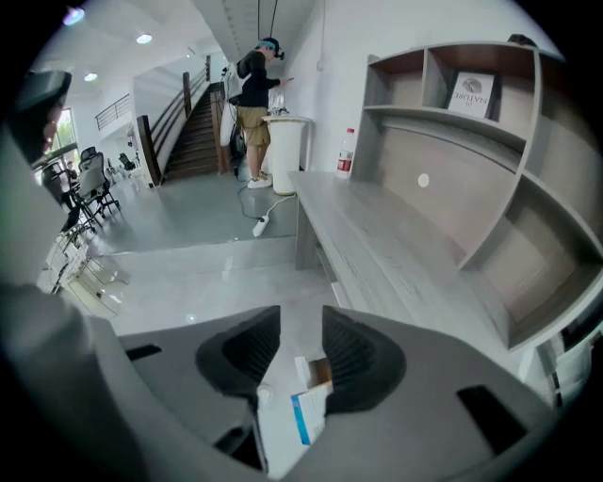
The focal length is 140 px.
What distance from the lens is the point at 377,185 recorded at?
59.2 cm

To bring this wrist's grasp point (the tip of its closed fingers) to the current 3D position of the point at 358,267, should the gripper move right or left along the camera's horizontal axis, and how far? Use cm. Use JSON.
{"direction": "right", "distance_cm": 10.9}

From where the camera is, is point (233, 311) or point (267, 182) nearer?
point (233, 311)

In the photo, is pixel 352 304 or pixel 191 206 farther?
pixel 191 206

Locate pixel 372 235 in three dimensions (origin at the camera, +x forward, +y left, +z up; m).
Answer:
(0.313, -0.166, 0.008)

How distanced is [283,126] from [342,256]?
4.079 feet

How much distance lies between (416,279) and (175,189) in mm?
2556

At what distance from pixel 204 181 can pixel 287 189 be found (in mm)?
1371

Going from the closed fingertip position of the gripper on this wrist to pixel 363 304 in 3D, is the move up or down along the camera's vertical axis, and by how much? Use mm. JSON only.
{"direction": "down", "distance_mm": 44}

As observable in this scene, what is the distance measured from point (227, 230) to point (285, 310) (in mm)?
684

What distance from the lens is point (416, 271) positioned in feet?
0.771

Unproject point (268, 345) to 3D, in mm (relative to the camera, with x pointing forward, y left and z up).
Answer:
(83, 23, -74)

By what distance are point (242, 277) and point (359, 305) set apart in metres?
0.980

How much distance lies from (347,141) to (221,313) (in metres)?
1.179

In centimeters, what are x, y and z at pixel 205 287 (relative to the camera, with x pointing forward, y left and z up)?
(89.6, 70.8, -35.6)

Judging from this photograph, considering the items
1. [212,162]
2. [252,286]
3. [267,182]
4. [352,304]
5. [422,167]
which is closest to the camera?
[352,304]

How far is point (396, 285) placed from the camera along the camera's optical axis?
0.213 meters

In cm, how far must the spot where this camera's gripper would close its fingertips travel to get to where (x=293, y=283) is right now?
92.1

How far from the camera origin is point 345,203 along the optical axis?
425 millimetres

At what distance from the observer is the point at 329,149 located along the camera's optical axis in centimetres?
106.6

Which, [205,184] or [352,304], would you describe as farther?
[205,184]

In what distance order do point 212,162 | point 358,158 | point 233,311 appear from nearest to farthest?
point 358,158 < point 233,311 < point 212,162

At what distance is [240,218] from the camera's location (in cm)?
106.2

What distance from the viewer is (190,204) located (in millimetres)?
1225

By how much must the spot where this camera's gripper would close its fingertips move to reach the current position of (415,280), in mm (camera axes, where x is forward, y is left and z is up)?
(113, -222, -24)

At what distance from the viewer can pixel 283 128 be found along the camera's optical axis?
1.005 meters

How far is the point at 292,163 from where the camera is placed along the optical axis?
1.231 metres
